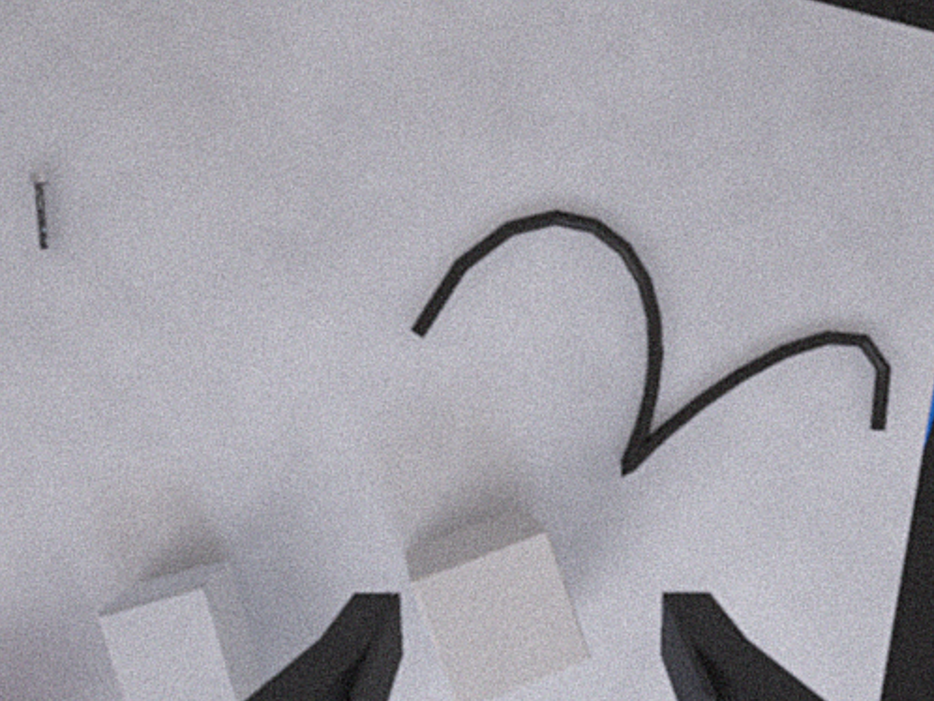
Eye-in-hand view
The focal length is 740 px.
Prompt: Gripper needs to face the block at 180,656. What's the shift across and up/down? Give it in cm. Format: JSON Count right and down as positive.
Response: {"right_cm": -10.7, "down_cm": 4.2}

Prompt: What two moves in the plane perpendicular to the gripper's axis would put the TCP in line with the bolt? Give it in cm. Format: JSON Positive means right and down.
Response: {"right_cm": -16.2, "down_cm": -9.5}

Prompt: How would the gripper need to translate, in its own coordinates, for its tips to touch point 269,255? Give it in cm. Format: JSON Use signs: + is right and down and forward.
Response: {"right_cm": -9.2, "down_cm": -8.0, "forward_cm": 11.7}

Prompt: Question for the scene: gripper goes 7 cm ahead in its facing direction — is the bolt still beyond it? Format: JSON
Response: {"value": true}

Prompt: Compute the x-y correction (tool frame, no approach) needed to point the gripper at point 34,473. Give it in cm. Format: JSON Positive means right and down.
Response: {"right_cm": -16.8, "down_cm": -0.7}

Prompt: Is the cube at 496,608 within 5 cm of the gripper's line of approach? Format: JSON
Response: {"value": true}

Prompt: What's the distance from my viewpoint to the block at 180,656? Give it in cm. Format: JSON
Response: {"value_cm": 22.9}

